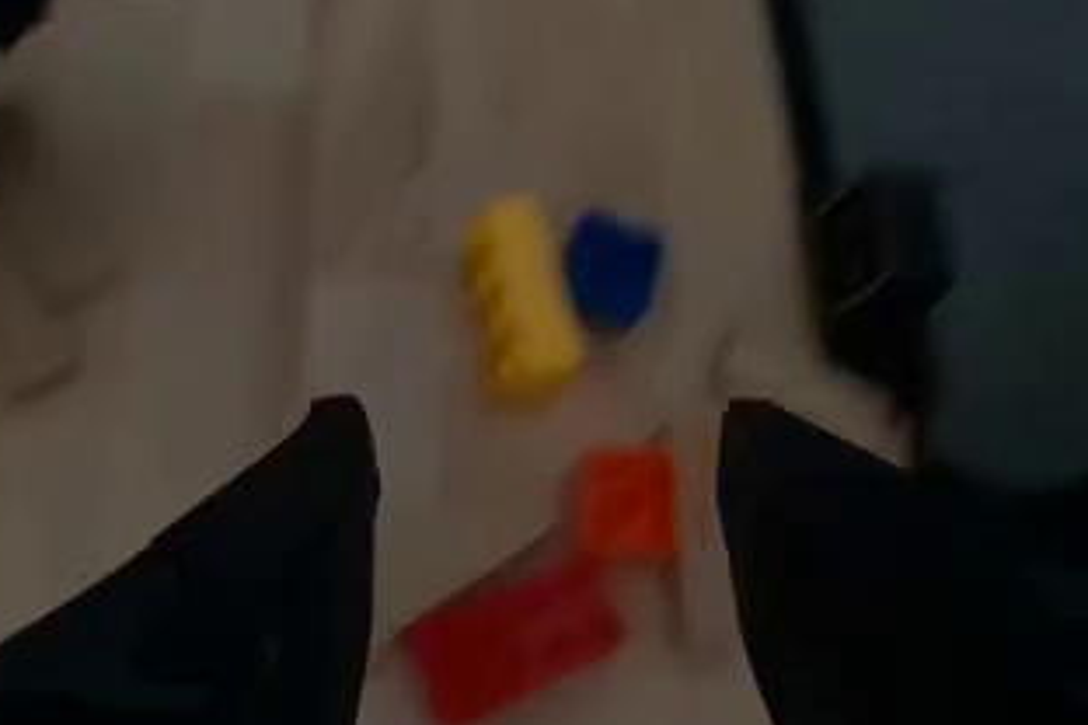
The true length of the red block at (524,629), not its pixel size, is 6.1 cm.
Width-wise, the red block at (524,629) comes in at 3.3 cm.
